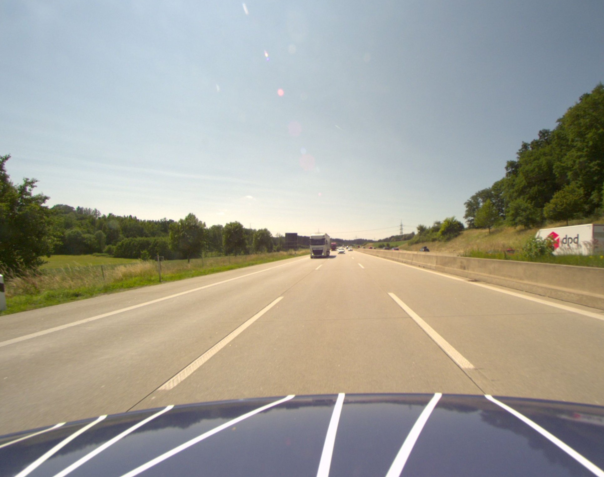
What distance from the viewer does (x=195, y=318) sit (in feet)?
24.9

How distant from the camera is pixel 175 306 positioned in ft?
30.8

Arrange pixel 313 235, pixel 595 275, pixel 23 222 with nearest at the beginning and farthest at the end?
pixel 595 275, pixel 23 222, pixel 313 235

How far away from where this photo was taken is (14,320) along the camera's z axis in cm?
855

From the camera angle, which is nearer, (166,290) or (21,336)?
(21,336)

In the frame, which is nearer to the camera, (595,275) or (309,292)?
(595,275)

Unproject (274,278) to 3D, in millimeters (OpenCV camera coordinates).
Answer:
(-1382, 2292, 16340)

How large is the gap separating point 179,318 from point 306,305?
328cm

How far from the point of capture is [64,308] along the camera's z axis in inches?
396

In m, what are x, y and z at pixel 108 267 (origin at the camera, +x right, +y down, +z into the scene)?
(-11.02, 1.76, 18.42)

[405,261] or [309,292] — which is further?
[405,261]

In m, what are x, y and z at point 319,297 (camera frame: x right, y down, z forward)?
(0.68, 2.02, 9.66)

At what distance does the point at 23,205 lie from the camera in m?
22.2

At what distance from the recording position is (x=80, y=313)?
9.04 m

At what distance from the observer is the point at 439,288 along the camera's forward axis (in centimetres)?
1009

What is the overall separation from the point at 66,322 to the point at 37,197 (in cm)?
1908

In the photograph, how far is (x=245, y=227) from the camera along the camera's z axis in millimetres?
59140

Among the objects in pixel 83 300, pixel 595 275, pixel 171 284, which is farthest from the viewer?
pixel 171 284

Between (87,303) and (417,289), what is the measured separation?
11.6 meters

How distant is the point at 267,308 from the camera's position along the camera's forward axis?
27.4 ft

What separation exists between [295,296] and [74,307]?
6980mm

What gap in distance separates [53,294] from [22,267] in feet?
44.7

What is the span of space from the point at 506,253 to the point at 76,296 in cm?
1758
